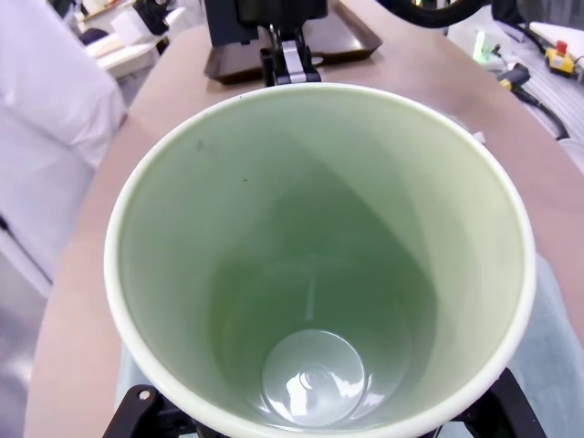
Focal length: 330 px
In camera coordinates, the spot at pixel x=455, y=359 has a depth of 8.3 cm.
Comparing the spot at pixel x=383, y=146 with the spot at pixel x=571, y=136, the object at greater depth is the spot at pixel x=571, y=136.
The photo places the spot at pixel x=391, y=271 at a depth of 13.8 cm.
